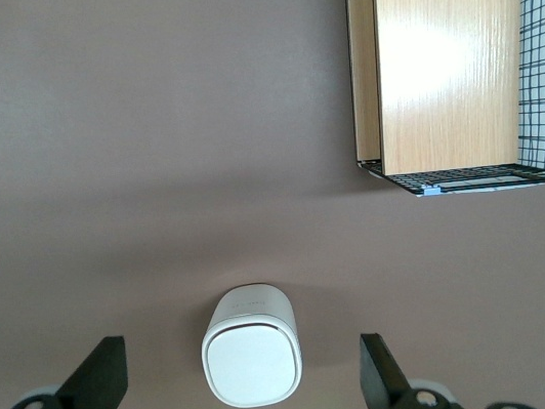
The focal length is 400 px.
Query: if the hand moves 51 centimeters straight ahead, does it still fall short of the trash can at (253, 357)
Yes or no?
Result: no
